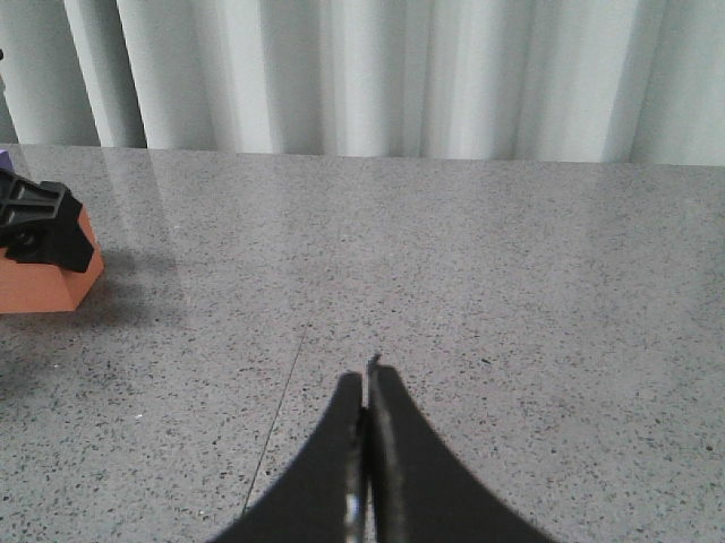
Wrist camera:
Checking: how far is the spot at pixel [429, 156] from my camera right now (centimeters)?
Maybe 69.9 cm.
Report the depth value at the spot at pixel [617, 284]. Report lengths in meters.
0.430 m from the camera.
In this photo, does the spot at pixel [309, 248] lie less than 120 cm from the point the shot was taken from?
Yes
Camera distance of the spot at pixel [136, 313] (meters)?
The camera is 0.411 m from the spot at pixel [136, 313].
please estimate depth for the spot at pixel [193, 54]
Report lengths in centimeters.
About 65.3 cm.
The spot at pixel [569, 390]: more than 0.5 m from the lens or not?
No
